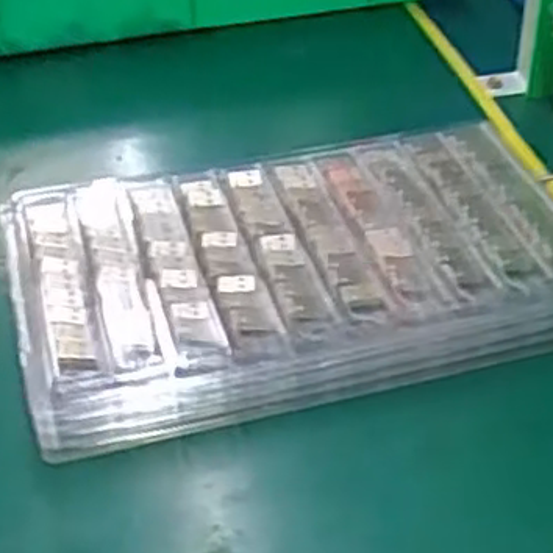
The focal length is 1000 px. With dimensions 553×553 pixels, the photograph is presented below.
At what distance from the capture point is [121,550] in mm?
426

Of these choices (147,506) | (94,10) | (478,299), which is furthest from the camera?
(94,10)

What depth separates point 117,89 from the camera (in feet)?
2.65

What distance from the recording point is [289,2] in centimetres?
83.6

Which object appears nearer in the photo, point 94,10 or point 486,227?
point 486,227

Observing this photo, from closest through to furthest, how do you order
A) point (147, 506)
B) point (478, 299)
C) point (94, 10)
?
point (147, 506), point (478, 299), point (94, 10)

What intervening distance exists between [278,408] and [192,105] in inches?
14.81

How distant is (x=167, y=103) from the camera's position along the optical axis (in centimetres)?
80.0

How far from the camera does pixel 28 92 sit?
78.9 cm

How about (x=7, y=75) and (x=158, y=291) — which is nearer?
(x=158, y=291)

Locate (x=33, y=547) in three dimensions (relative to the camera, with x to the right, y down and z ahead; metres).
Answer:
(-0.104, 0.116, 0.429)

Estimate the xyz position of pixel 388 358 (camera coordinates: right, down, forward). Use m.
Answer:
(0.054, 0.040, 0.488)

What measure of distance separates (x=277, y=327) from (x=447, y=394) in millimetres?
92

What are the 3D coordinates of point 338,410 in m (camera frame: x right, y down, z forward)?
(0.030, 0.065, 0.489)

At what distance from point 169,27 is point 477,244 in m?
0.39

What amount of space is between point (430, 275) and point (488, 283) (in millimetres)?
29

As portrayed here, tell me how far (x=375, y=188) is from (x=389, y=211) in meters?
0.03

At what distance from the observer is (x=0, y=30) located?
0.78 meters

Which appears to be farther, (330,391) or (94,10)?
(94,10)

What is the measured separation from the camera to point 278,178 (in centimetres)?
57.8

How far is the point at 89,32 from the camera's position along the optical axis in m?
0.80

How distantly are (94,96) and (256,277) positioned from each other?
0.34 m

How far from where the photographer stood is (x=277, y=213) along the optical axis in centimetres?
55.2
